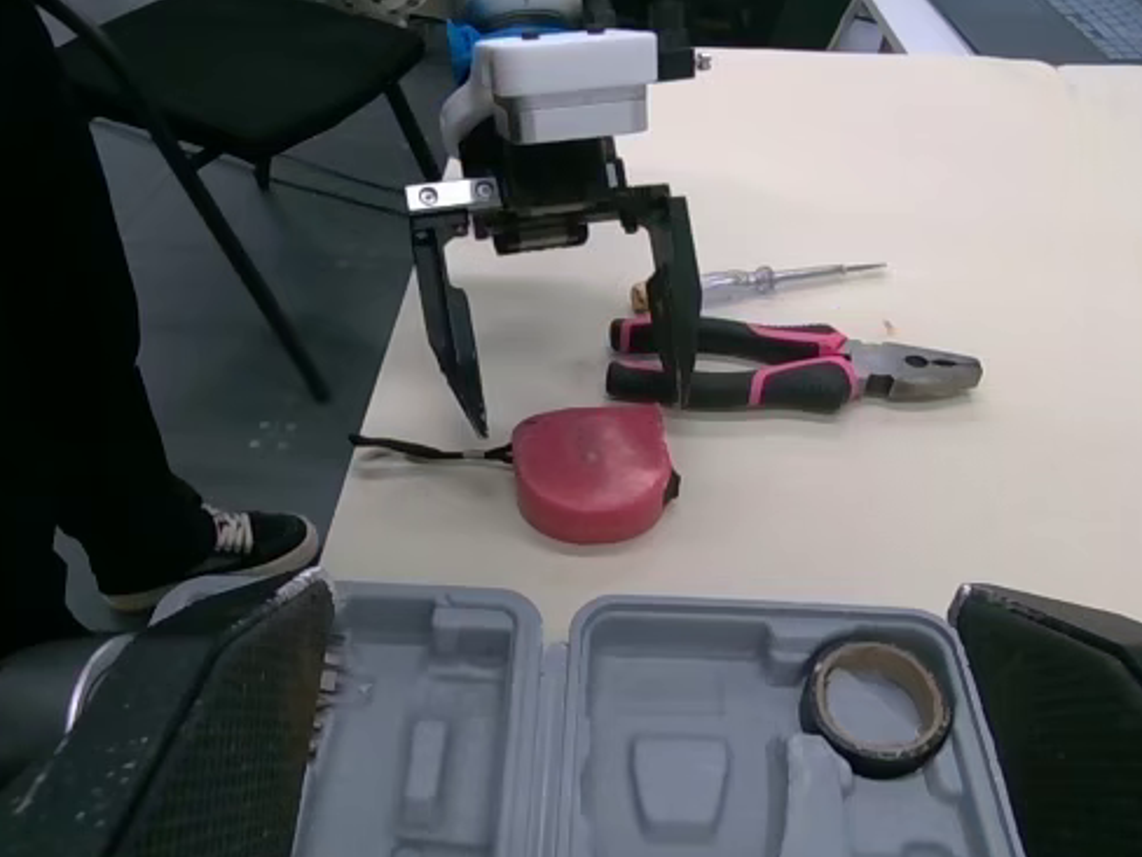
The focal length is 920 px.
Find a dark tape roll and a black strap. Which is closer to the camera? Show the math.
Dark tape roll: at (883, 762), depth ~ 25.0 cm
Black strap: at (408, 450), depth ~ 35.2 cm
Compare the depths: 25.0 < 35.2
Closer to the camera: dark tape roll
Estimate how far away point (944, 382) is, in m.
0.367
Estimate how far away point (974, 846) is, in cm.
23.9
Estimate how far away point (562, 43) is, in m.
0.252
